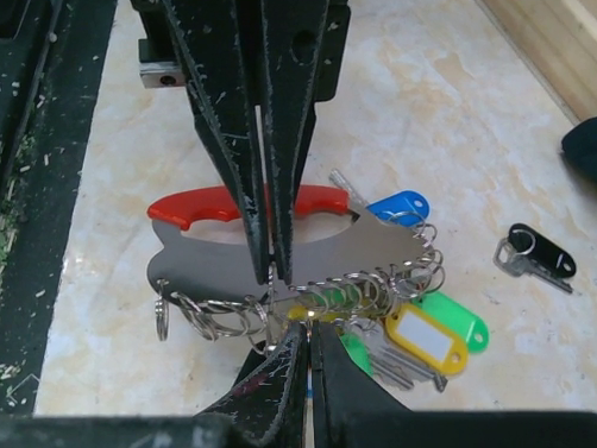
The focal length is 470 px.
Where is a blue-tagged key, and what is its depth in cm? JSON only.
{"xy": [406, 208], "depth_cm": 27.1}
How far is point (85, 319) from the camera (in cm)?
21.6
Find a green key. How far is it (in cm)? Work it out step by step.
Location: (438, 305)
Opposite edges: (430, 295), (487, 345)
Size in pixels = sqrt((487 - 430)^2 + (345 - 295)^2) = 76 px
Real size ≈ 4.1 cm
Distance from the camera = focal length * real size / size in pixels = 470 * 4.1 / 76 = 25.4 cm
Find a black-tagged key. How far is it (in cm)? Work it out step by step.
Location: (528, 240)
Opposite edges: (509, 229), (575, 274)
Size in pixels = sqrt((575 - 509)^2 + (274 - 229)^2) = 80 px
Real size ≈ 5.0 cm
Distance from the camera = focal length * real size / size in pixels = 470 * 5.0 / 80 = 29.4 cm
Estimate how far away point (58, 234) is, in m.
0.248
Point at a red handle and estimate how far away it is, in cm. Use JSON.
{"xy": [181, 208], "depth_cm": 20.6}
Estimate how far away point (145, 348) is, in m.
0.216
